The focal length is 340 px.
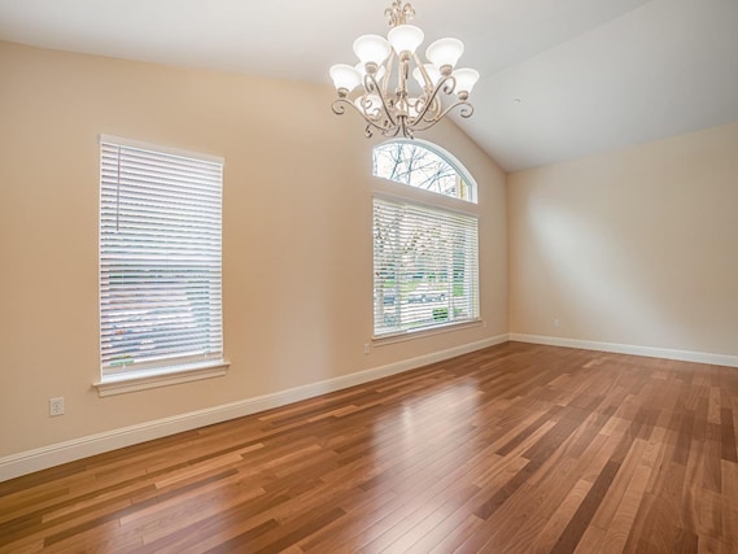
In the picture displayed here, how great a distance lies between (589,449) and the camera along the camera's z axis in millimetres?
2262

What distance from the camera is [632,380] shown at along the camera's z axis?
3.72 metres

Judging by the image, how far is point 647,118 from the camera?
14.1 ft

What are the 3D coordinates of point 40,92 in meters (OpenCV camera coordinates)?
(-2.05, -1.15, 2.15)

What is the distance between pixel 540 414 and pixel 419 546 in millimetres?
1850

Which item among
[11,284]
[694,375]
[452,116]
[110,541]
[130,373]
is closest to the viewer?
[110,541]

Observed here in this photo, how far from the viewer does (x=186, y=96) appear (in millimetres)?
2652

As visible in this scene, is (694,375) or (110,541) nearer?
(110,541)

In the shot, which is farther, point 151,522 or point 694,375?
point 694,375

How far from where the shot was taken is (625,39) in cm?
329

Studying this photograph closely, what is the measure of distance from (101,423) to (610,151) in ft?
22.3

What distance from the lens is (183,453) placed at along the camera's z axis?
2315 mm

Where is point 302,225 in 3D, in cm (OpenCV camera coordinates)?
(-64, -50, 328)

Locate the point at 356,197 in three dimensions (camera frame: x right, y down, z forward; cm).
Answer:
(-14, -87, 372)

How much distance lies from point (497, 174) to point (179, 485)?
240 inches

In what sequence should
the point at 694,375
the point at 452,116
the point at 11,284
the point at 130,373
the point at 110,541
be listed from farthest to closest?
the point at 452,116 → the point at 694,375 → the point at 130,373 → the point at 11,284 → the point at 110,541

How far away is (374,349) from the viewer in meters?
3.86

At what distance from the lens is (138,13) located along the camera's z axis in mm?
2015

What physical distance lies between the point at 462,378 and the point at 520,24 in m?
3.55

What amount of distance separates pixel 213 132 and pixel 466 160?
12.4 ft

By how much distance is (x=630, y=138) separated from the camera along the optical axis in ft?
15.5

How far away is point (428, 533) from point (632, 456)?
1571 mm

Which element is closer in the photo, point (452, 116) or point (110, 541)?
point (110, 541)
